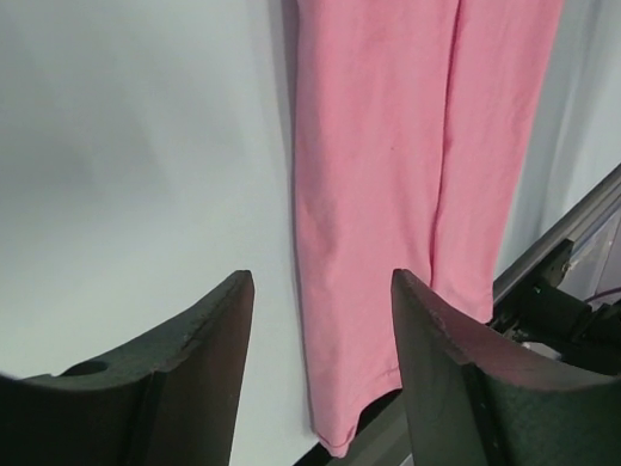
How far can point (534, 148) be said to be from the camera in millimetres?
396

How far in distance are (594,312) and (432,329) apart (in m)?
0.472

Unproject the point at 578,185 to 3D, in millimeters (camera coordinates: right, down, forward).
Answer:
(306, -54, 517)

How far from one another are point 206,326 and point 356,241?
177 mm

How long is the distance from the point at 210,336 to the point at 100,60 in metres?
0.101

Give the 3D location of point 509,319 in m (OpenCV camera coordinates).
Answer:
(0.217, 0.094, 0.502)

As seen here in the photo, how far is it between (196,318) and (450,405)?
0.182 ft

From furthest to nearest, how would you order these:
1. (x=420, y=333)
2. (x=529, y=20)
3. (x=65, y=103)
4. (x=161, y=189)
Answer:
(x=529, y=20), (x=161, y=189), (x=65, y=103), (x=420, y=333)

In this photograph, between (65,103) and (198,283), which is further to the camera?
(198,283)

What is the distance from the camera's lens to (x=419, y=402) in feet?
0.366

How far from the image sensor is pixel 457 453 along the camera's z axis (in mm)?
80

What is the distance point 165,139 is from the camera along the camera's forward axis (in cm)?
17.3

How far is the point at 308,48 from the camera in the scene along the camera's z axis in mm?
189

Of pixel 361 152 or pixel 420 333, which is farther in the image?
pixel 361 152

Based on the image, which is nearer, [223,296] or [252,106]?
[223,296]

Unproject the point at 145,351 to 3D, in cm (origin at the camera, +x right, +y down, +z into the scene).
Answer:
(-3.0, 2.1, 8.5)

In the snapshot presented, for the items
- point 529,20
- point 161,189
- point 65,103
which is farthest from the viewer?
point 529,20

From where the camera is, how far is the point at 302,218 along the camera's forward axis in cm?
23.1

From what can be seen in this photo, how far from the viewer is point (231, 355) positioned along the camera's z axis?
120 millimetres

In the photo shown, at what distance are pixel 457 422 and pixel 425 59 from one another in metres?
0.204

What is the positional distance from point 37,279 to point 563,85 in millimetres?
404

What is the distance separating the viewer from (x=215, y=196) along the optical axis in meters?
0.198

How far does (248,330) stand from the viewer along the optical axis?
0.147 m
